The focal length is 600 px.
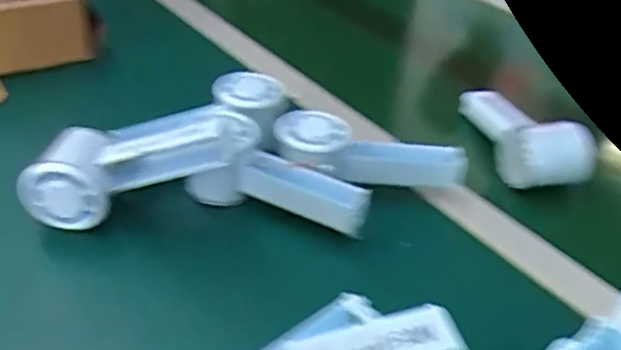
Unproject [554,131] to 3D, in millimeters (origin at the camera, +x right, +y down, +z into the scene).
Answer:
(216, -38, 532)

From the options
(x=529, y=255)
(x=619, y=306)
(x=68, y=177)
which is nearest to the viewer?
(x=619, y=306)

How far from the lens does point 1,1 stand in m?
0.58

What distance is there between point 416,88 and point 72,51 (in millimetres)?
1759

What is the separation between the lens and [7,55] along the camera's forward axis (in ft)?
2.23

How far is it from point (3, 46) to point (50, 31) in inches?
2.09

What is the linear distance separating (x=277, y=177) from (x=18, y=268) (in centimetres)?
58.9

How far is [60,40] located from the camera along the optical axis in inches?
27.17

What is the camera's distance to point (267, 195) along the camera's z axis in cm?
48.0

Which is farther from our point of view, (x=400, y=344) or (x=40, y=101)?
(x=40, y=101)

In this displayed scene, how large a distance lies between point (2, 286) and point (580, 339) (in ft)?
2.75

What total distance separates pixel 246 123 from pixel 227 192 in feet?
0.19

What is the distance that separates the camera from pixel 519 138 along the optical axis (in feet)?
1.72

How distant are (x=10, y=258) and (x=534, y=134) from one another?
0.75m

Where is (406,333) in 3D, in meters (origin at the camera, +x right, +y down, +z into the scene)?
(0.054, 0.089, 0.336)

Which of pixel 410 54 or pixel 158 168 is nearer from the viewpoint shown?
pixel 158 168

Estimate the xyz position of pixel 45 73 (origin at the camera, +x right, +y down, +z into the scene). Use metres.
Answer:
(-0.286, -0.109, 0.647)

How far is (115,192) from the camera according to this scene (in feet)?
1.45

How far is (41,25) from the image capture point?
63.8cm

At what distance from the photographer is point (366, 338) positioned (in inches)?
12.84

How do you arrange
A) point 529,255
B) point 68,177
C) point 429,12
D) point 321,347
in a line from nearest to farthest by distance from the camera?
point 321,347
point 68,177
point 529,255
point 429,12

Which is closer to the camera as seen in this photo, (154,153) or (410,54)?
(154,153)

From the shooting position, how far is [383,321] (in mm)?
341
